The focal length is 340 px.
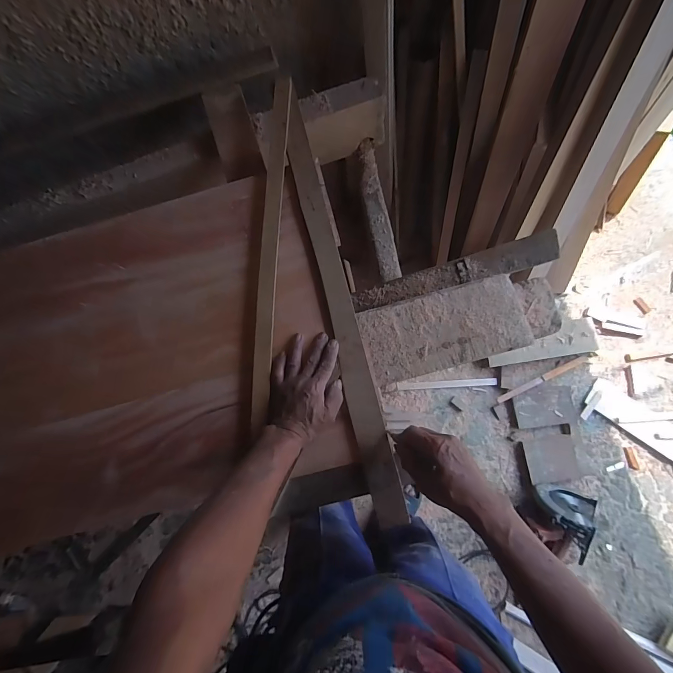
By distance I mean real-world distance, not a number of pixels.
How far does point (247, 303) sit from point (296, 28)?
1.986 feet

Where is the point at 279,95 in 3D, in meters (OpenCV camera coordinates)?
(-0.100, -0.424, 0.608)

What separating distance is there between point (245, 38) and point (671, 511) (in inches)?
71.86

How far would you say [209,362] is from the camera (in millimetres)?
578

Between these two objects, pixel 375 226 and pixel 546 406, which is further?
pixel 546 406

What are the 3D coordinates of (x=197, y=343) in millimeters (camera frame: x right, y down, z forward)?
(-232, 12, 574)

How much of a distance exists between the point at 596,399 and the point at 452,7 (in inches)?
48.32

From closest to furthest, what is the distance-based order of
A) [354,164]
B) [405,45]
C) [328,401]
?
[328,401] < [405,45] < [354,164]

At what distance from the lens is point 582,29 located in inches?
22.67

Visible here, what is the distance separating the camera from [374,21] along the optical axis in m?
0.63

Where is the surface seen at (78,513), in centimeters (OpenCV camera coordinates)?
(-43.2, 29.8, 58.0)

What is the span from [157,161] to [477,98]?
0.70 m

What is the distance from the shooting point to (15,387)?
70.2 cm

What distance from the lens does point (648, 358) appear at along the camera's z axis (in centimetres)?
121.6

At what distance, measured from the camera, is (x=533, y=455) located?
3.828 feet

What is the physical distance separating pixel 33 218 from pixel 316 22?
718 millimetres

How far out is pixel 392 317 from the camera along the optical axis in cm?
62.0

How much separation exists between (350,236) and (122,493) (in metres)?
0.97

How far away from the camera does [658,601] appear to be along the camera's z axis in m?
1.09

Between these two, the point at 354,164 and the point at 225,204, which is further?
the point at 354,164

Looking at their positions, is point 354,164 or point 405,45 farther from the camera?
point 354,164

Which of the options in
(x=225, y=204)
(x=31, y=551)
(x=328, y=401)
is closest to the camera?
(x=328, y=401)

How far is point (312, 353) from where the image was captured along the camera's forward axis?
55.6cm
